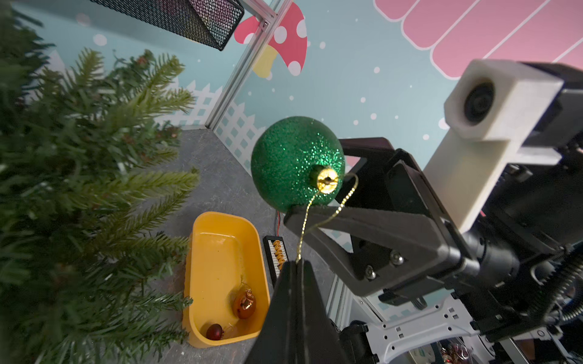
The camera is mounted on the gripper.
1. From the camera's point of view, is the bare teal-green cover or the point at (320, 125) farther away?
I'd need a view that shows the bare teal-green cover, and this one doesn't.
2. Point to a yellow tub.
(218, 239)
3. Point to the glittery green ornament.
(296, 160)
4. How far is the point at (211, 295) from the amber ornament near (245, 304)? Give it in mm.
73 mm
